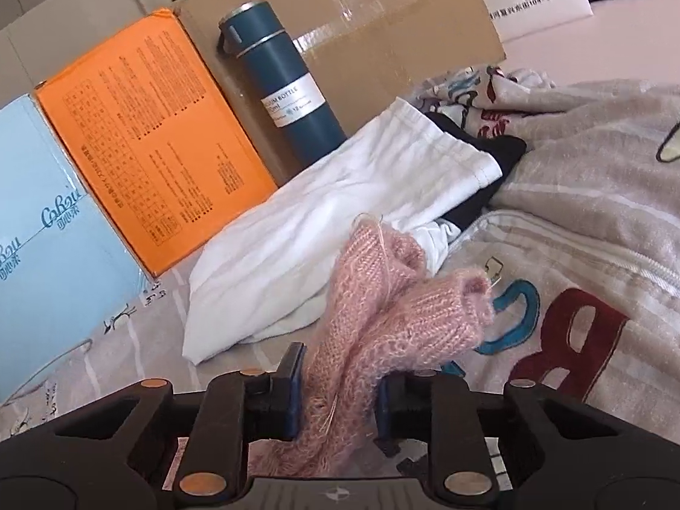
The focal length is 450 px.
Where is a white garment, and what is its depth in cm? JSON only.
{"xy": [280, 269], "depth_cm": 29.7}
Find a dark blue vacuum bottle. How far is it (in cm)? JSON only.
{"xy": [253, 35], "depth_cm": 43.8}
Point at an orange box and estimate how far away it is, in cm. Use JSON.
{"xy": [142, 119], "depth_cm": 48.4}
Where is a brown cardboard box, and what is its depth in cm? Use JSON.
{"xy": [380, 5], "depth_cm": 53.9}
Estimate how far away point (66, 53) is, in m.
3.112
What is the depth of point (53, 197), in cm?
40.9
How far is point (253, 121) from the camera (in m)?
0.532
